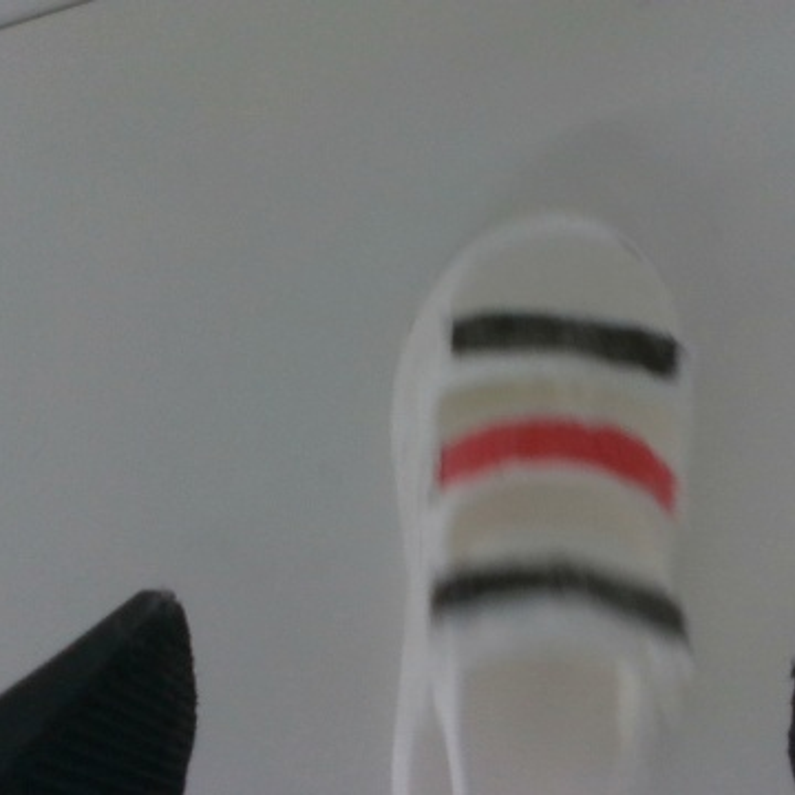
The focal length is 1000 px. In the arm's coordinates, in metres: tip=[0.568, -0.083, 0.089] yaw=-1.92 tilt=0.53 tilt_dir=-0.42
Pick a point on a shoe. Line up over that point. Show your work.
Shoe: pixel (553, 497)
Where the gripper would land: (466, 647)
Offset right in the image ≈ 0.014 m
Offset up in the image ≈ 0.024 m
Image right, in the arm's axes = (cos(yaw), sin(yaw)) = (cos(-1.92), sin(-1.92)) = (-0.342, -0.940)
Image up, in the arm's axes = (-sin(yaw), cos(yaw)) = (0.940, -0.342)
Move = offset right × image right + offset up × image up = 0.014 × (-0.342, -0.940) + 0.024 × (0.940, -0.342) = (0.018, -0.021) m
New position = tip + move = (0.568, -0.083) + (0.018, -0.021) = (0.586, -0.104) m
Length of the move = √(0.018² + (-0.021)²) = 0.028 m
Lined up to begin with (within 0.02 m)? 0.028 ≥ 0.02, so no
